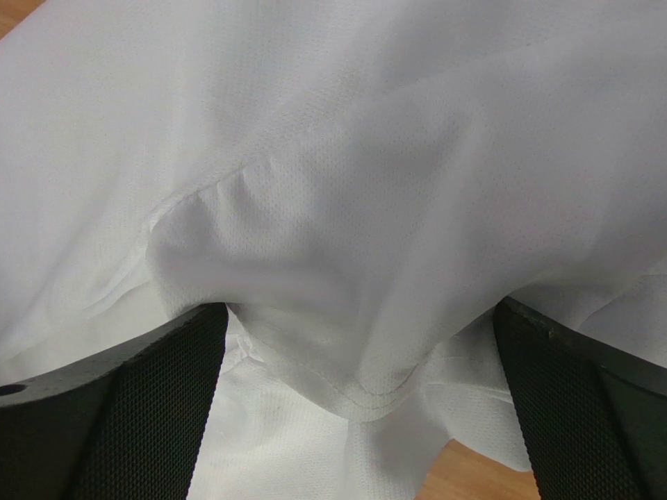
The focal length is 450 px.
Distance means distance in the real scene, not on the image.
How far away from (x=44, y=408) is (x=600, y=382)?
9.2 cm

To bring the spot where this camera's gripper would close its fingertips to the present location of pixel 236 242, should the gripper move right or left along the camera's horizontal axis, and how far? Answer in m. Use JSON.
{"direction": "left", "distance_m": 0.039}

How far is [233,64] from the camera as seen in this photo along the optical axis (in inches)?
5.86

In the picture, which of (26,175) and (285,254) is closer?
(285,254)

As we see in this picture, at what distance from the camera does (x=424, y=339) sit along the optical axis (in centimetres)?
13.3

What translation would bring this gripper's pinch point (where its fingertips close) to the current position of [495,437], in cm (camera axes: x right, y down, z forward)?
(4.7, 5.0, 0.6)

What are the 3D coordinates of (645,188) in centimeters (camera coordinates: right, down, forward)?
(7.8, -1.5, 10.6)

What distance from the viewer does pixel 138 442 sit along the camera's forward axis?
93mm

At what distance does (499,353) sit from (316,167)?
0.271ft

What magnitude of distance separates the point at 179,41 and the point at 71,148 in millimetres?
74

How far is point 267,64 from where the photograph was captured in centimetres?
14.4

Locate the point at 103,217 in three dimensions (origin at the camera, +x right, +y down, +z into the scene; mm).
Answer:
(-98, -14, 199)

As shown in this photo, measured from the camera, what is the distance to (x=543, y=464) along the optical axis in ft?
0.349

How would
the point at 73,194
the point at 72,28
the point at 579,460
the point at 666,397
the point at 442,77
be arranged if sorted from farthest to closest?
the point at 73,194
the point at 72,28
the point at 442,77
the point at 579,460
the point at 666,397

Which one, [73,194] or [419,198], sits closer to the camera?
[419,198]

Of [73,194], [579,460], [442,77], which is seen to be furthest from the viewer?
[73,194]

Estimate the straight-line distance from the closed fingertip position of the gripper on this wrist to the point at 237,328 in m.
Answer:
0.055

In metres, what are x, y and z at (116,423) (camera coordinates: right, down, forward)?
(-0.040, 0.032, 0.086)

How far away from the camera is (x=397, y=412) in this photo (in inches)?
6.36

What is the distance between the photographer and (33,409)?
0.066 metres

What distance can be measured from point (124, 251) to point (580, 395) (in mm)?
181

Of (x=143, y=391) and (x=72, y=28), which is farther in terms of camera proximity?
(x=72, y=28)

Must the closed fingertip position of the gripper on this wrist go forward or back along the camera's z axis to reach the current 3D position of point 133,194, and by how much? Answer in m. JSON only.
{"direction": "forward", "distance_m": 0.039}

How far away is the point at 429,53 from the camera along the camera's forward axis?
0.384 ft

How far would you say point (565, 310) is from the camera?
12.8 cm

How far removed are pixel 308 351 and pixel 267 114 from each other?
77mm

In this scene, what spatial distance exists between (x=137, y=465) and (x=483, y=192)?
0.101 metres
